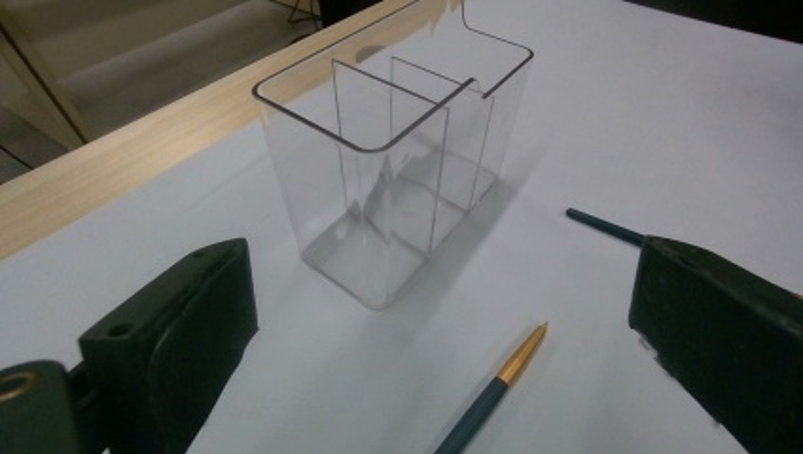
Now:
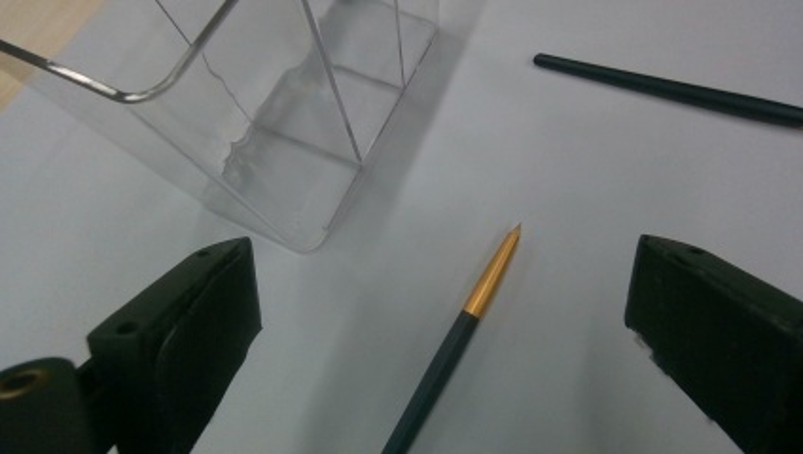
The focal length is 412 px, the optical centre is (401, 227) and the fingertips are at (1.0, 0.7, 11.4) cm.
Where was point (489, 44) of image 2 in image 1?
[534, 196]
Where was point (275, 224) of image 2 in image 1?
[354, 282]
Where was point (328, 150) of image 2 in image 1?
[406, 240]
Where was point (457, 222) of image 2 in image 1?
[496, 311]
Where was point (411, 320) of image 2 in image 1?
[451, 378]
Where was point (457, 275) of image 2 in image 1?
[492, 350]
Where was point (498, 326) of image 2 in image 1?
[524, 397]
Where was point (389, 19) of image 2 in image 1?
[465, 166]
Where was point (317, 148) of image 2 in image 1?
[397, 237]
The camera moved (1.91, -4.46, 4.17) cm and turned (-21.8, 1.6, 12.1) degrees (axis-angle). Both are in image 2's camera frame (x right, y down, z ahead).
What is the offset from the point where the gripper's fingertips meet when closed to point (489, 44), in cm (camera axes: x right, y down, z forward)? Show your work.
In image 1: (534, 196)
Lens distortion: small
With the camera's turn undone = (534, 196) rotated by (21.8, -1.6, -12.1) degrees = (509, -4)
Shift in y = -4 - 44 = -48 px
Pixels from centre = -4 - 227 = -231 px
Depth = (focal length * move down - pixels from centre * move ahead) / shift = (412 * (-4.46) - (-231) * 4.17) / (-48) = (-1837.52 - (-963.27)) / (-48) = -874.25 / (-48) = 18.2 cm
Right of the camera = (x - centre x) * depth / focal length = (489 - 401) * 18.2 / 412 = 3.9 cm
Down from the camera = (y - centre y) * depth / focal length = (44 - 227) * 18.2 / 412 = -8.1 cm
Offset = (right, down, depth) - fingertips = (3.9, -8.1, 18.2) - (1.0, 0.7, 11.4) = (2.9, -8.8, 6.8) cm
Between the fingers? no
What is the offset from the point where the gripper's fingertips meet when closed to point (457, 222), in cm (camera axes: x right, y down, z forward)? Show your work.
In image 1: (496, 311)
Lens distortion: small
With the camera's turn undone = (496, 311) rotated by (21.8, -1.6, -12.1) degrees = (483, 133)
Shift in y = 133 - 222 = -89 px
Pixels from centre = 133 - 227 = -94 px
Depth = (focal length * move down - pixels from centre * move ahead) / shift = (412 * (-4.46) - (-94) * 4.17) / (-89) = (-1837.52 - (-391.98)) / (-89) = -1445.54 / (-89) = 16.2 cm
Right of the camera = (x - centre x) * depth / focal length = (457 - 401) * 16.2 / 412 = 2.2 cm
Down from the camera = (y - centre y) * depth / focal length = (222 - 227) * 16.2 / 412 = -0.2 cm
Offset = (right, down, depth) - fingertips = (2.2, -0.2, 16.2) - (1.0, 0.7, 11.4) = (1.2, -0.9, 4.8) cm
Between the fingers? no
